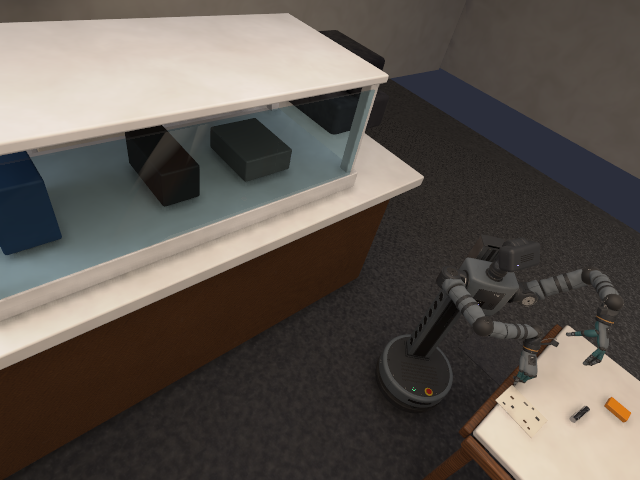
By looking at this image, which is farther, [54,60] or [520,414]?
[520,414]

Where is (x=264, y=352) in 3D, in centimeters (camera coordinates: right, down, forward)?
(-35.1, 71.2, 258.3)

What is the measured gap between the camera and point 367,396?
8.237 feet

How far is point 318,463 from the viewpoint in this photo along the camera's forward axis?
7.164ft

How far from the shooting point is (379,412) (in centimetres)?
245.3

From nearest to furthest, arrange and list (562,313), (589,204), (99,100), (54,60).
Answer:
(99,100)
(54,60)
(562,313)
(589,204)

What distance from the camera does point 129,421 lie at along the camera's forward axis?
2.15m

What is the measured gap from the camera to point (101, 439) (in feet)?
6.76

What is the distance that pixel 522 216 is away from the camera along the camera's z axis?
428.8 centimetres

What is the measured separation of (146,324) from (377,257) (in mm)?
2042

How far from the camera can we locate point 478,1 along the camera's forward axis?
246.91 inches

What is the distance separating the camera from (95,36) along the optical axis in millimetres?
1531

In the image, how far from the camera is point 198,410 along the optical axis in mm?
2254

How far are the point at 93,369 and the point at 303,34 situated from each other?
1.83 meters

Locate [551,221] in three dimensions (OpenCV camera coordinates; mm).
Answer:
(2458, -196, 4331)

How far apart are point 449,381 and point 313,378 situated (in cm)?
82.1

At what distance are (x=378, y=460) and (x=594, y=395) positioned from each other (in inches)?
44.52

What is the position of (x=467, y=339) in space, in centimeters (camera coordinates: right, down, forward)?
(107.4, 72.5, 297.1)

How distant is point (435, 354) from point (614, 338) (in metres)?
1.80

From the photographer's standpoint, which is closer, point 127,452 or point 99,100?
point 99,100

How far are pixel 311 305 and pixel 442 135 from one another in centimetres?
339.2

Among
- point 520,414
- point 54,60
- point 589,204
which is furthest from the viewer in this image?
point 589,204

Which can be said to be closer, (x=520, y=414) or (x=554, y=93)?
(x=520, y=414)
